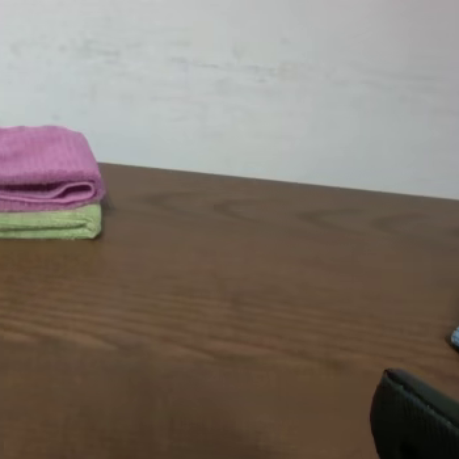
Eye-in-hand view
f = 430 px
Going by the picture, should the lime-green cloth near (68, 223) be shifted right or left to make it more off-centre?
left
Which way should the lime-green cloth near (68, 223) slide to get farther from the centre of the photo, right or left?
left
